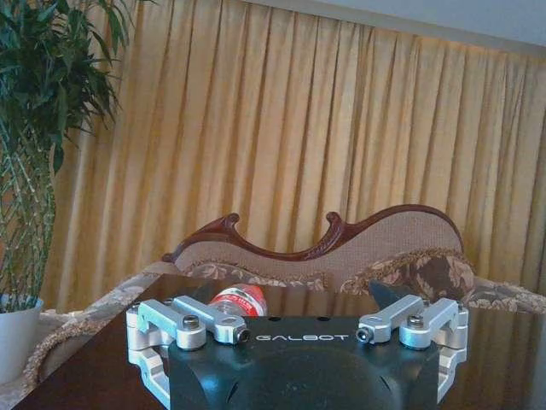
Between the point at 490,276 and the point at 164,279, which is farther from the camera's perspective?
the point at 490,276

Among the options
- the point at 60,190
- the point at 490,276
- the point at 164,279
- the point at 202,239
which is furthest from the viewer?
the point at 490,276

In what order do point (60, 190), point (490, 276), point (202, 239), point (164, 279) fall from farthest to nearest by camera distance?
1. point (490, 276)
2. point (60, 190)
3. point (202, 239)
4. point (164, 279)

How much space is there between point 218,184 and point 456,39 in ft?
6.72

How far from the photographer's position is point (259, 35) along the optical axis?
2.33 metres

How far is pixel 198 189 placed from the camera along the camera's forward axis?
232.1cm

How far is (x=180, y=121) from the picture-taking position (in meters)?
2.29

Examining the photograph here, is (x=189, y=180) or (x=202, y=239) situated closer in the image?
(x=202, y=239)

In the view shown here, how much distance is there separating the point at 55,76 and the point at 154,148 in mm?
809

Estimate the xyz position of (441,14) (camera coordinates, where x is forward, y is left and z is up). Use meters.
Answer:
(2.075, -1.042, 1.211)

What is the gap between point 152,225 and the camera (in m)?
2.30

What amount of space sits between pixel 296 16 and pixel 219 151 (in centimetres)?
110.1

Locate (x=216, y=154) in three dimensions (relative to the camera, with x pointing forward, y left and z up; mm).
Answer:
(2320, 400, 381)

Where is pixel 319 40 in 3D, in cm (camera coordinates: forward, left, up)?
(237.9, -32.2, 120.0)

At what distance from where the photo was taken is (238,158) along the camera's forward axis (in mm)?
2335

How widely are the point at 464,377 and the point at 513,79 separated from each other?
9.784ft

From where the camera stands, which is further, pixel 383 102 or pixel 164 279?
pixel 383 102

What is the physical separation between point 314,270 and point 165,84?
1583mm

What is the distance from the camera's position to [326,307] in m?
0.57

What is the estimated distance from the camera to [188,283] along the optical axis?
24.64 inches

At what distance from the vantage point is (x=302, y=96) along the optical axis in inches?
93.38

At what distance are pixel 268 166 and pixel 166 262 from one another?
3.235 feet

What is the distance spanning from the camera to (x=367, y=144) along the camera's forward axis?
2.44 meters
